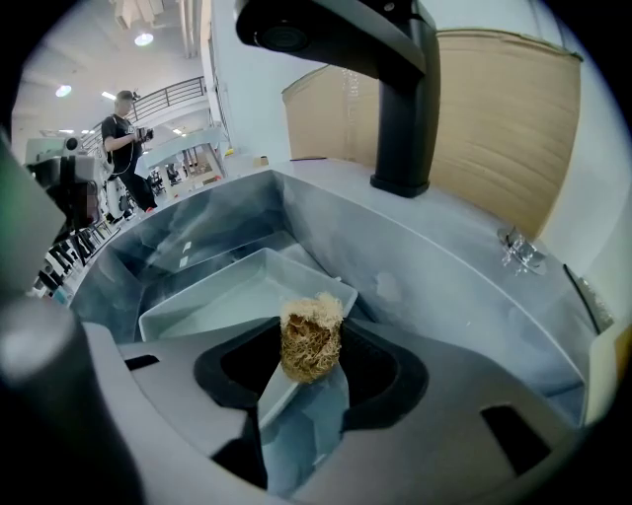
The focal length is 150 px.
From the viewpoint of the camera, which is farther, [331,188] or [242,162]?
[242,162]

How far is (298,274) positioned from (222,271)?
0.104 metres

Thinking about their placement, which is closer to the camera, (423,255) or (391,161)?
(423,255)

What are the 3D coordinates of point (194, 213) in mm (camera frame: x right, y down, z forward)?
(-204, -58, 208)

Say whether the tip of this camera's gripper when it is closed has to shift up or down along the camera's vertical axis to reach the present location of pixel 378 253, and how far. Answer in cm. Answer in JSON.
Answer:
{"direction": "up", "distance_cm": 4.8}

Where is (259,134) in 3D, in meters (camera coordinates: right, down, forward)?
(-0.307, -0.627, 0.677)

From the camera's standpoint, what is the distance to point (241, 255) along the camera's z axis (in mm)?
270

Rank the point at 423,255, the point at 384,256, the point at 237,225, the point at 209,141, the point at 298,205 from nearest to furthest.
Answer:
the point at 423,255
the point at 384,256
the point at 298,205
the point at 237,225
the point at 209,141

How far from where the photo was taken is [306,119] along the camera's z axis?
1.040ft

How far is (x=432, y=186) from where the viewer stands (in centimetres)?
13.8

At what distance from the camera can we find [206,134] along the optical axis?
72.2 cm

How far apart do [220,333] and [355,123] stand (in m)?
0.321

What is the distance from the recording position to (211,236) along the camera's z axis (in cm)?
24.5

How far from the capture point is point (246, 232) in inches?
11.16

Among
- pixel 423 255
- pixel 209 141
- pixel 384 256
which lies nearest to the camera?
pixel 423 255

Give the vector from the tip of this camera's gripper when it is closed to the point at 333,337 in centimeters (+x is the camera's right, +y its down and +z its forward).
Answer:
(1.8, 0.1, -2.5)

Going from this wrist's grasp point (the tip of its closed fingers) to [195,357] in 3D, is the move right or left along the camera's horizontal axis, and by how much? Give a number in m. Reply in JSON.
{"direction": "left", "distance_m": 0.036}

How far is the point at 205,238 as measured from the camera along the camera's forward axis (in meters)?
0.241

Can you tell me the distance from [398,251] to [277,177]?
22.0cm

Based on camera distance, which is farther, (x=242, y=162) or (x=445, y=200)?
(x=242, y=162)

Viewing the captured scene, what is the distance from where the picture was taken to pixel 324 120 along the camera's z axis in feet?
0.879

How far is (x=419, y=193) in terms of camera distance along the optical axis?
0.115m

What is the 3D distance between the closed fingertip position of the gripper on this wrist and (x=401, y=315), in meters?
0.083

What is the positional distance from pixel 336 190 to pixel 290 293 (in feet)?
0.485

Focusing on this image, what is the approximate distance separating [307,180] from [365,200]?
0.279 ft

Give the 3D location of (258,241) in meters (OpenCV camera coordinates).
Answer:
(-0.120, -0.015, 0.304)

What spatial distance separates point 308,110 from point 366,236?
0.383 meters
